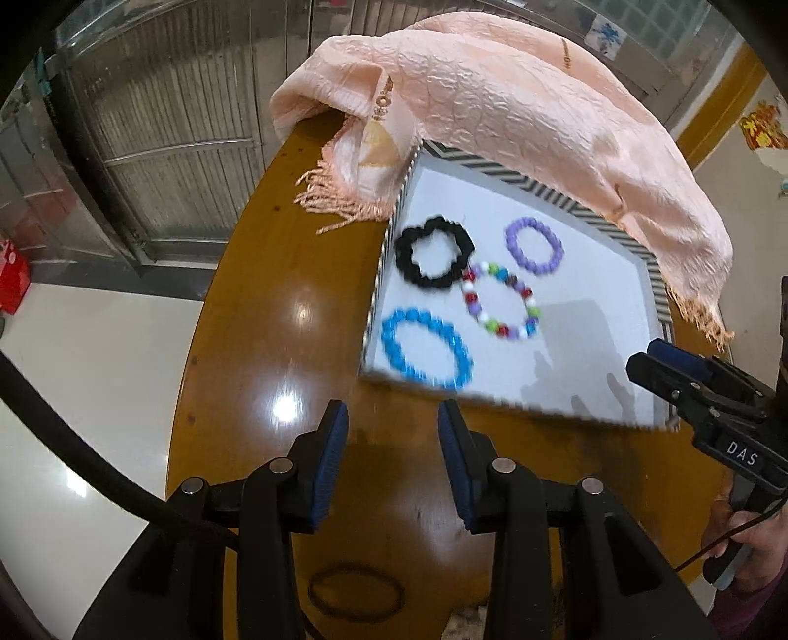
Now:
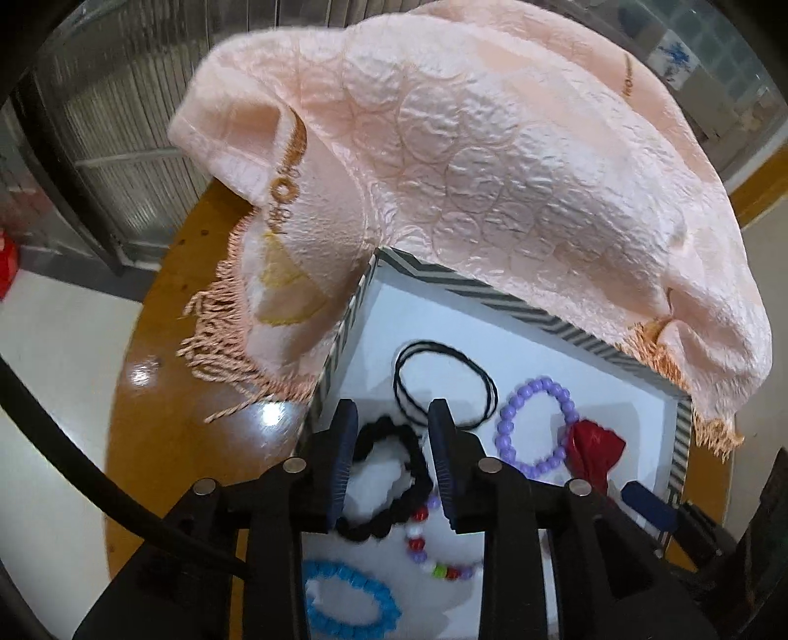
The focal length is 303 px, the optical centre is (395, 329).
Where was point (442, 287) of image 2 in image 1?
[458, 163]
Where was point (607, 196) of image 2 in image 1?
[539, 109]
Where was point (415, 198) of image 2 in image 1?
[436, 125]
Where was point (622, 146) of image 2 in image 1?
[553, 92]
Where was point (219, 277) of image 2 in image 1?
[320, 166]
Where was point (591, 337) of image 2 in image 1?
[553, 191]
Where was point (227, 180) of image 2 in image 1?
[340, 104]
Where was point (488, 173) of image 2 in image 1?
[473, 104]
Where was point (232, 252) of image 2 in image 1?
[326, 155]
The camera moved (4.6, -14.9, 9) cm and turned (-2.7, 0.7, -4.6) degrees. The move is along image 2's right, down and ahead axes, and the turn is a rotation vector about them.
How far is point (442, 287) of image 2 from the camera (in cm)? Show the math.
Same point in image 1: (458, 163)
Lens distortion: too large to triangulate
Depth ≈ 16.6 cm
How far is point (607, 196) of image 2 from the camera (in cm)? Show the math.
Same point in image 1: (539, 109)
Lens distortion: too large to triangulate
Depth ≈ 12.0 cm
